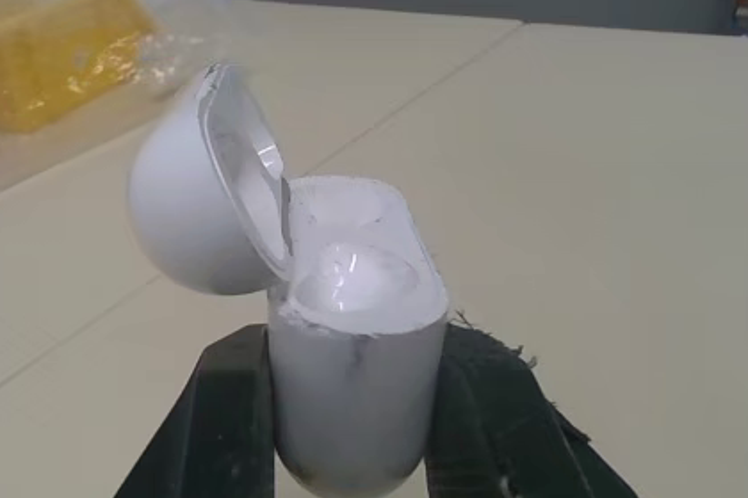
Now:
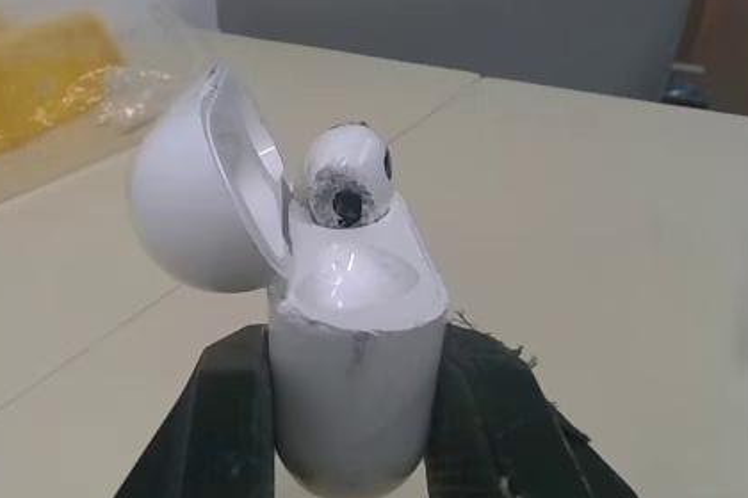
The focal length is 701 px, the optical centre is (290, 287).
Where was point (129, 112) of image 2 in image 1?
[160, 77]
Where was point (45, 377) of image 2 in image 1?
[79, 329]
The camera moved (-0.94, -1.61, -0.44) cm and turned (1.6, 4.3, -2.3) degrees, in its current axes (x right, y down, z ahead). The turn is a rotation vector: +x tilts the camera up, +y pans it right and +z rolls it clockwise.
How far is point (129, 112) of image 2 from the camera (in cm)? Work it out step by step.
In image 1: (160, 77)
Lens distortion: small
Without the rotation = (160, 77) rotated by (-1.6, -4.3, 2.3) degrees = (114, 89)
Parallax in y = 89 - 112 = -23 px
Pixels from centre = 89 - 287 = -198 px
Depth = (focal length * move down - pixels from centre * move ahead) / parallax = (701 * (-1.61) - (-198) * (-0.44)) / (-23) = (-1128.61 - 87.12) / (-23) = -1215.73 / (-23) = 52.9 cm
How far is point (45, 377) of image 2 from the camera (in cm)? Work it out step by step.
In image 1: (79, 329)
Lens distortion: small
Without the rotation = (79, 329) rotated by (-1.6, -4.3, 2.3) degrees = (18, 340)
Parallax in y = 340 - 377 = -37 px
Pixels from centre = 340 - 287 = 53 px
Depth = (focal length * move down - pixels from centre * move ahead) / parallax = (701 * (-1.61) - 53 * (-0.44)) / (-37) = (-1128.61 - (-23.32)) / (-37) = -1105.29 / (-37) = 29.9 cm
